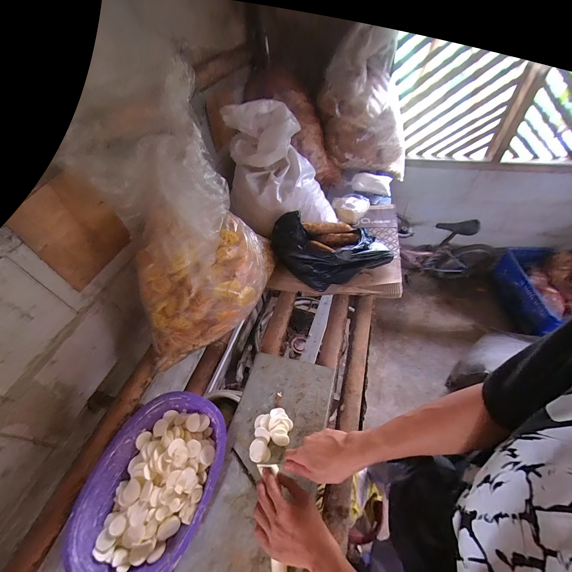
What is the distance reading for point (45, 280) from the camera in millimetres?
544

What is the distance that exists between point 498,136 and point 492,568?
166.0 centimetres

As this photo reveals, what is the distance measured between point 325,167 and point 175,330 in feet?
3.19

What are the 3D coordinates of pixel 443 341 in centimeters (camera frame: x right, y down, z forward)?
(101.4, 35.7, 166.8)

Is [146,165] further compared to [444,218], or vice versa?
[444,218]

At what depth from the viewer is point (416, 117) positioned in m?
1.31

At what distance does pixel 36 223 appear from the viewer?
0.51m

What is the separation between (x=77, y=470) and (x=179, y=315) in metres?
0.41

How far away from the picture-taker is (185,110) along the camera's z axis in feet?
1.49

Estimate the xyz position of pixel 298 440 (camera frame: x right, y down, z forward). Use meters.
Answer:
(0.027, 0.322, 0.537)

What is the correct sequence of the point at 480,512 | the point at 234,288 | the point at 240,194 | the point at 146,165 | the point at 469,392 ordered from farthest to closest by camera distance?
the point at 240,194 > the point at 234,288 > the point at 146,165 > the point at 469,392 > the point at 480,512

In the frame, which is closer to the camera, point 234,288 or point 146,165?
point 146,165

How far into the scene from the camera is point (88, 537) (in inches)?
17.59

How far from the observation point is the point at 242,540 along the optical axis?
453mm

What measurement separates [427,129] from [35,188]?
1621 millimetres

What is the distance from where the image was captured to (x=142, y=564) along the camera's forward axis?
0.45 metres

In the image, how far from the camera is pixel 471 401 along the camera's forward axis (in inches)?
13.95

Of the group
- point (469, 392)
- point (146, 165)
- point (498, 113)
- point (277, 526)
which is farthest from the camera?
point (498, 113)

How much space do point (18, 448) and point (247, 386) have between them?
0.49 meters

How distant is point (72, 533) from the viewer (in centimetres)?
43.0

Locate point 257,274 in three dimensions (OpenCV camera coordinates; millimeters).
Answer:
(-74, -30, 661)

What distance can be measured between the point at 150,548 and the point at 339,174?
1.41m

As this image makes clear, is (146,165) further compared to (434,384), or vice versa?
(434,384)
